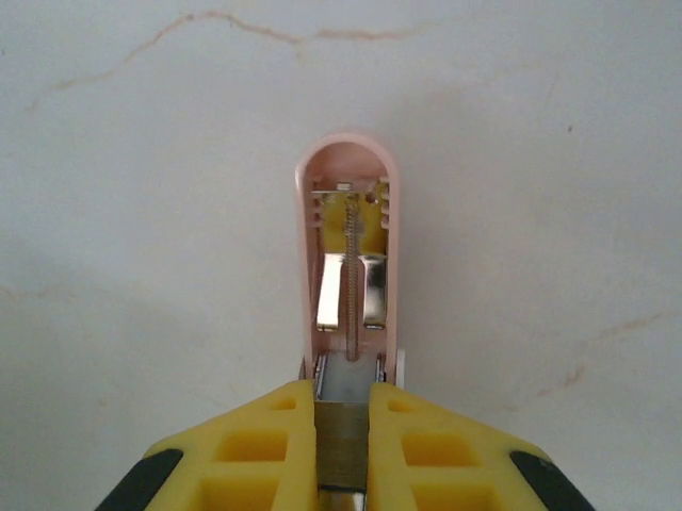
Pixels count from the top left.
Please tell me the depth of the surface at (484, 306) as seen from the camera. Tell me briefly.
4.6 in or so.
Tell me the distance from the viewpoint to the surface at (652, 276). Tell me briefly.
About 4.3 in.
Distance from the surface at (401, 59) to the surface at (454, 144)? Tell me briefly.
Best guess: 1.2 in.
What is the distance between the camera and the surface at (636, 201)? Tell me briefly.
About 4.4 in from the camera.
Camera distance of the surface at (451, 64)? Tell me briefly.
Around 4.7 in.
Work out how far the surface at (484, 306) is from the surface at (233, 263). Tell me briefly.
About 2.9 in apart.
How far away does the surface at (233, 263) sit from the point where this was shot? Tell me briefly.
It's roughly 5.1 in from the lens.
